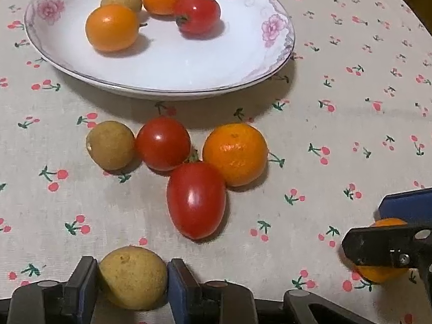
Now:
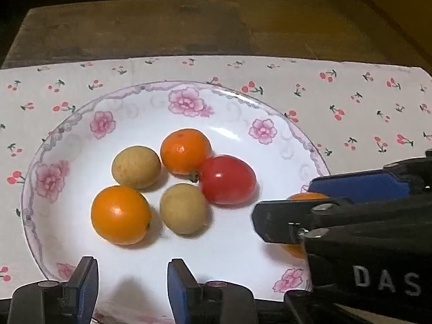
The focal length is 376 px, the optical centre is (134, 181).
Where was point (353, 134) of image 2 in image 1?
[310, 8]
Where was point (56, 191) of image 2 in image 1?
[53, 19]
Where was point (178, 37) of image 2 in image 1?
out of view
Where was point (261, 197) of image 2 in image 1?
[228, 32]
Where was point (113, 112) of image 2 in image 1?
out of view
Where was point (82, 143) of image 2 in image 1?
out of view
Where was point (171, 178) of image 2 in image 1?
[151, 17]
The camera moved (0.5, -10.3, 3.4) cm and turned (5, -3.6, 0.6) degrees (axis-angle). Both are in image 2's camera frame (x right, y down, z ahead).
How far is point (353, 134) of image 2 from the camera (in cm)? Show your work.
Same point in image 1: (310, 8)
Lens distortion: too large to triangulate
Depth by eye ≈ 27.8 cm
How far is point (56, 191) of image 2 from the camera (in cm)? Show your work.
Same point in image 1: (53, 19)
Lens distortion: too large to triangulate
Depth by eye ≈ 23.5 cm
